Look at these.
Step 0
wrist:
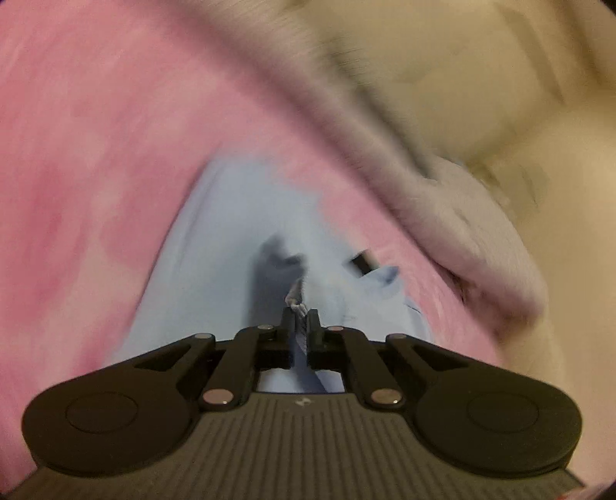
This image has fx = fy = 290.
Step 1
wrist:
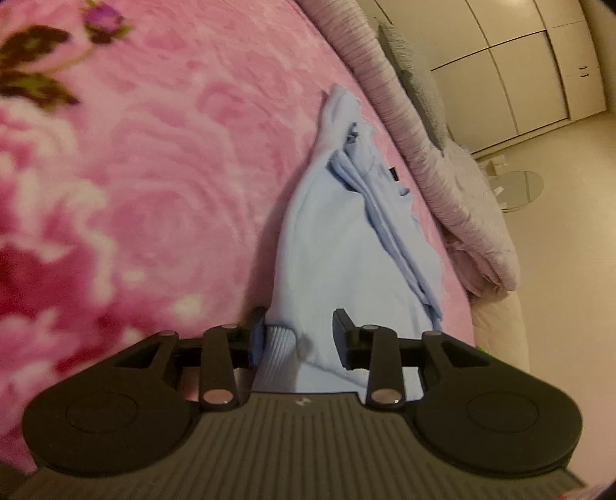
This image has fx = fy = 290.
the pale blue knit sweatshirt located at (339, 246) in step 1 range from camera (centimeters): 25.9
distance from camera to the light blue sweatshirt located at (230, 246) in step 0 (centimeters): 20.8
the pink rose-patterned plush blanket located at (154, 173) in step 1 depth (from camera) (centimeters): 12.8
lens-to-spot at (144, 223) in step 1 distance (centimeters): 11.7
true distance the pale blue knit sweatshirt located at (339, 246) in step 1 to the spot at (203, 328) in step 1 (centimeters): 15.8
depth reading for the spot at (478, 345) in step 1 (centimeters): 109.1
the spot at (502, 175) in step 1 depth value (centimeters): 179.3
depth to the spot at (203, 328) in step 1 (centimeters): 13.0
